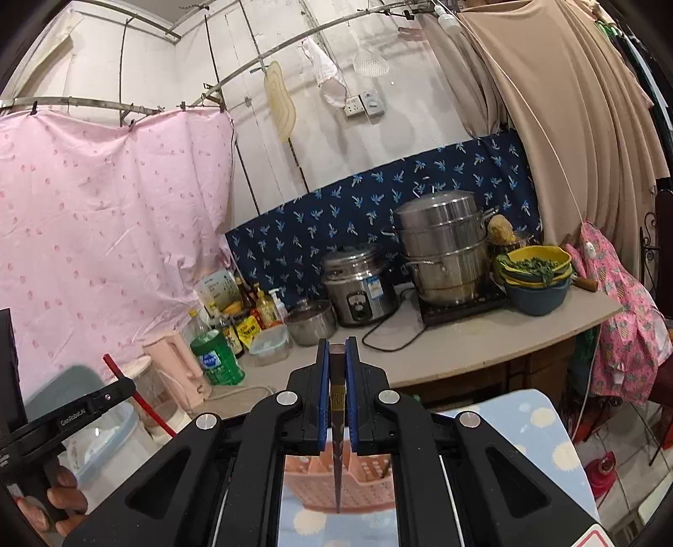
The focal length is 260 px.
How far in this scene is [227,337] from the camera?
969 mm

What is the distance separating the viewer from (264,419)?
0.07 meters

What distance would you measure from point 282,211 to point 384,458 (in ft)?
3.45

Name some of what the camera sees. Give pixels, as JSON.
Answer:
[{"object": "pink basket", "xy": [341, 484]}, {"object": "dark brown chopstick", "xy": [337, 404]}]

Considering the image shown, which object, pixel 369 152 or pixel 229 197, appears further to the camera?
pixel 229 197

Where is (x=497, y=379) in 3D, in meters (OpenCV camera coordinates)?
(0.491, 0.298, 0.658)

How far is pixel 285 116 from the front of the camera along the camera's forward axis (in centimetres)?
85.4

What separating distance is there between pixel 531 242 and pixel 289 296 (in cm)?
113.7

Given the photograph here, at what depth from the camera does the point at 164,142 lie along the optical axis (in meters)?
0.83

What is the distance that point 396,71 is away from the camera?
919 mm

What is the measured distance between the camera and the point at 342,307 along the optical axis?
0.93 m

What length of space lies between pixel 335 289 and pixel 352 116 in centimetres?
81.1

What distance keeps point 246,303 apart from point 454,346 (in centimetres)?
88.8

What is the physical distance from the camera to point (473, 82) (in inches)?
29.48

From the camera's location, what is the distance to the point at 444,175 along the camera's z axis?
0.94 meters

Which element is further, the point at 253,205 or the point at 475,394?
the point at 253,205

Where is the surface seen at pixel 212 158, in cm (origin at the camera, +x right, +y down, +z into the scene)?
(-61.6, -60.5, 106.3)
